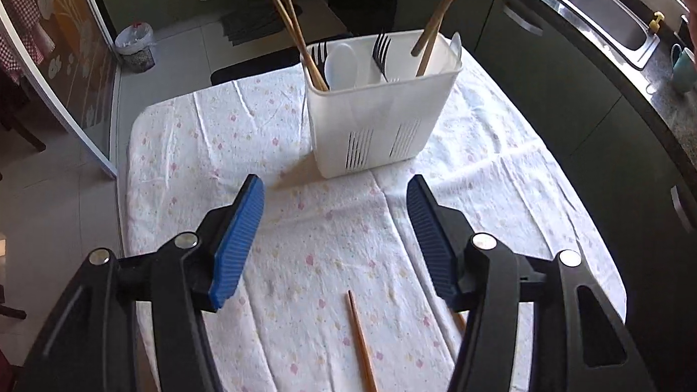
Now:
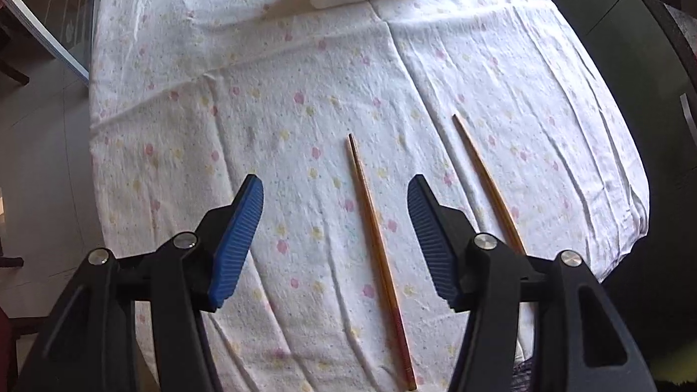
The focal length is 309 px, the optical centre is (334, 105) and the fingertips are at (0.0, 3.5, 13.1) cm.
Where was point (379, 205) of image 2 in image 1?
[370, 342]
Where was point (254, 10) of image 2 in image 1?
[271, 176]
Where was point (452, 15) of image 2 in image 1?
[443, 180]
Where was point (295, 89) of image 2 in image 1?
[306, 253]
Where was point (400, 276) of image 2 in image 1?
[383, 390]
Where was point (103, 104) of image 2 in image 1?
[141, 241]
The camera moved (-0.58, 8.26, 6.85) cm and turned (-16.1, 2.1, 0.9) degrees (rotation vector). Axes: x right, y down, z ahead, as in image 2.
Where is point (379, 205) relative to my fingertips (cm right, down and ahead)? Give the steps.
In image 1: (370, 342)
Lens distortion: too large to triangulate
Depth ≈ 23.1 cm
Right of the camera ≈ 3.5 cm
Down from the camera ≈ 7.8 cm
From the fingertips = (right, down, depth) - fingertips = (3.5, 7.8, 23.1) - (0.0, 3.5, 13.1) = (3.5, 4.3, 10.0) cm
Between the fingers? no
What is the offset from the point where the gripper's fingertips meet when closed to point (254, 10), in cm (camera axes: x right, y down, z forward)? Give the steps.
In image 1: (271, 176)
Lens distortion: too large to triangulate
Depth ≈ 30.5 cm
Right of the camera ≈ -8.4 cm
Down from the camera ≈ -9.9 cm
From the fingertips = (right, down, depth) - fingertips = (-8.4, -9.9, 30.5) - (0.0, 3.5, 13.1) = (-8.4, -13.4, 17.4) cm
Between the fingers? no
